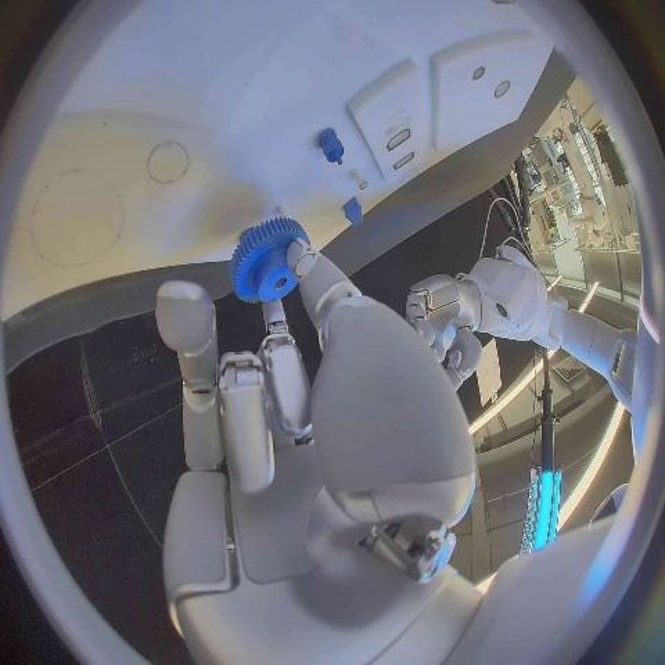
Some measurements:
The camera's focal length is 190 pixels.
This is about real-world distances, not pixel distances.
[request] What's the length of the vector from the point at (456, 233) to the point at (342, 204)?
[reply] Around 57.4 centimetres
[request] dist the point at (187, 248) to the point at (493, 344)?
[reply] Around 143.5 centimetres
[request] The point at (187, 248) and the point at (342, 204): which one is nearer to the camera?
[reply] The point at (187, 248)
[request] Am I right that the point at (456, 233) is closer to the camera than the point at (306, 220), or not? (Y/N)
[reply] N
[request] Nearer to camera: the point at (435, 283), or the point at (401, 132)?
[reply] The point at (401, 132)
